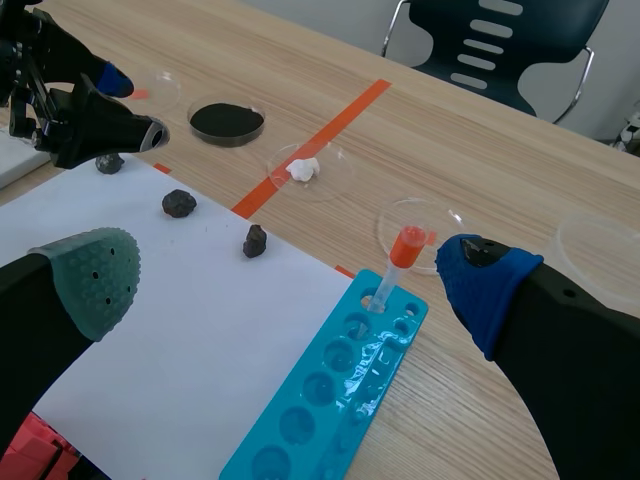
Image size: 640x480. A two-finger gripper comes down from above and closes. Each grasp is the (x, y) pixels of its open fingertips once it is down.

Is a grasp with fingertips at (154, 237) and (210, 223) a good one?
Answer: No

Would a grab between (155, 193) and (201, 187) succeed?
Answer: No

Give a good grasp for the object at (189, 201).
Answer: [[156, 190], [204, 224]]

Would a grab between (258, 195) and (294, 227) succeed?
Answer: No

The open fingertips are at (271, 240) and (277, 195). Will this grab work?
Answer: No

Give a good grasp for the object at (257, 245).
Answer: [[233, 241], [278, 248]]

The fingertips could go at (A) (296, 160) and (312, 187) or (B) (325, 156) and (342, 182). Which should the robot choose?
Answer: A

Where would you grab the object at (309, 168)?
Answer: [[289, 153], [320, 195]]

